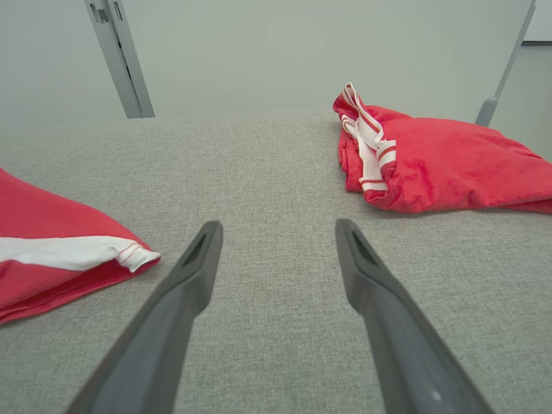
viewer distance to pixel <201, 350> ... 16 cm.
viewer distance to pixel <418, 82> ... 77 cm.
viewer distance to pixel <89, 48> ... 63 cm.
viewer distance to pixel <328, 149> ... 32 cm.
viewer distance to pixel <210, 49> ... 66 cm.
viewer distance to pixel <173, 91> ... 72 cm.
